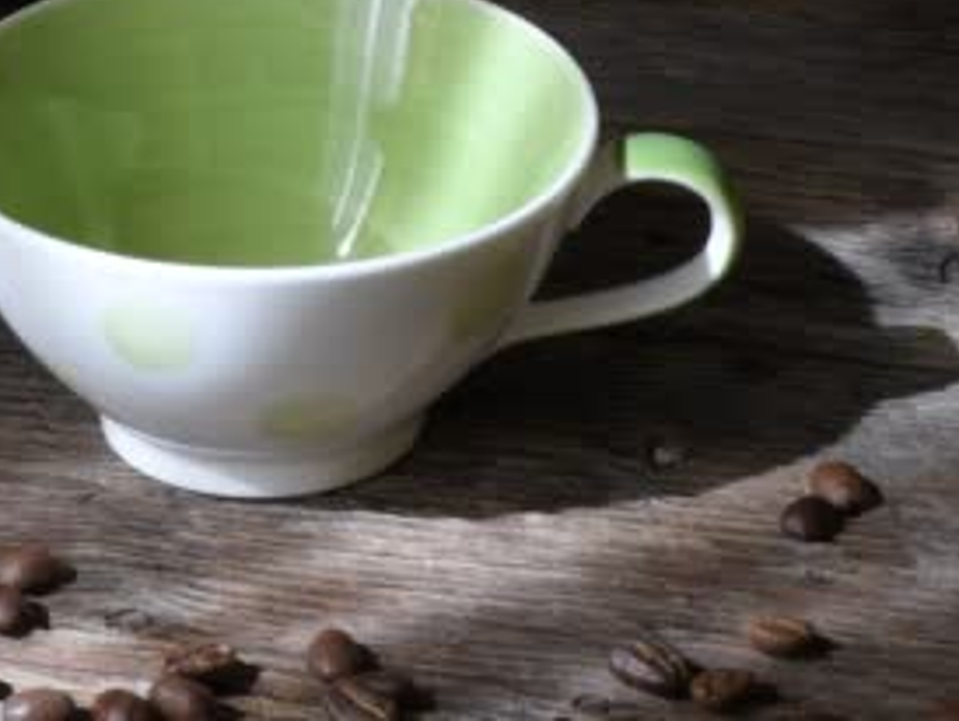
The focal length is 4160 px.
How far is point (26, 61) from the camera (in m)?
0.648
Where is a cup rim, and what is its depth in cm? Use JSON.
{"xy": [260, 271], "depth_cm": 57.3}
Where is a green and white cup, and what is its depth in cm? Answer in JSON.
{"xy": [285, 204], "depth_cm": 66.2}
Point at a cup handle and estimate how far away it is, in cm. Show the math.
Position in the image: (663, 285)
Endpoints: (502, 348), (712, 155)
Size in the image = √((712 - 502)² + (348 - 155)²) = 285 px
True size ≈ 4.2 cm
Distance from the camera = focal length × true size / size in the image = 4160 × 4.2 / 285 = 61.3 cm
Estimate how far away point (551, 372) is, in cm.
64.7
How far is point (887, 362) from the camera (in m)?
0.652
